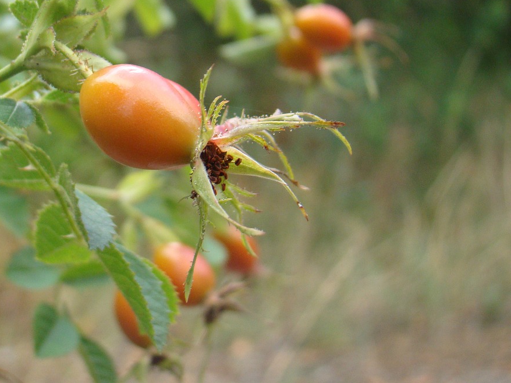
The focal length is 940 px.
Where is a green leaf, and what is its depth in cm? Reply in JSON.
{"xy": [142, 290], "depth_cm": 15.9}
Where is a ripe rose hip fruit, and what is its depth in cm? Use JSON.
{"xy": [140, 117], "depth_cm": 13.5}
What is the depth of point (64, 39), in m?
0.14
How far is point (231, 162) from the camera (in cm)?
14.4
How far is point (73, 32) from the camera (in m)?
0.14
